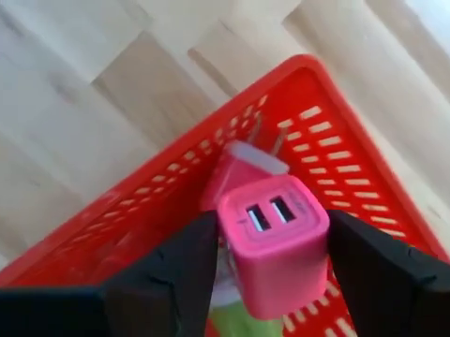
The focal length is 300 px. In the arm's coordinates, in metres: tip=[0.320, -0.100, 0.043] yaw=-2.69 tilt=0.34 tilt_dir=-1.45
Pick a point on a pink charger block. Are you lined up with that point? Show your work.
Pink charger block: at (273, 214)
Going straight down, the gripper lands at: (279, 220)
Error right in the image ≈ -0.004 m
Error up in the image ≈ 0.004 m
Image right, in the arm's axes = (cos(yaw), sin(yaw)) = (cos(-2.69), sin(-2.69)) = (-0.900, -0.436)
Image up, in the arm's axes = (-sin(yaw), cos(yaw)) = (0.436, -0.900)
Move = error right * image right + error up * image up = -0.004 * (-0.900, -0.436) + 0.004 * (0.436, -0.900) = (0.005, -0.002) m
Target = tip + move = (0.320, -0.100) + (0.005, -0.002) = (0.325, -0.102) m
Distance to move = sqrt(0.005^2 + (-0.002)^2) = 0.005 m
Lined up (within 0.02 m)? 0.005 < 0.02, so yes
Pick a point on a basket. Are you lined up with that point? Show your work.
Basket: at (145, 209)
Going straight down, the gripper lands at: (279, 220)
Error right in the image ≈ -0.057 m
Error up in the image ≈ -0.002 m
Image right, in the arm's axes = (cos(yaw), sin(yaw)) = (cos(-2.69), sin(-2.69)) = (-0.900, -0.436)
Image up, in the arm's axes = (-sin(yaw), cos(yaw)) = (0.436, -0.900)
Move = error right * image right + error up * image up = -0.057 * (-0.900, -0.436) + (-0.002) * (0.436, -0.900) = (0.050, 0.027) m
Target = tip + move = (0.320, -0.100) + (0.050, 0.027) = (0.370, -0.073) m
Distance to move = sqrt(0.050^2 + 0.027^2) = 0.057 m
Lined up (within 0.02 m)? 0.057 >= 0.02, so no
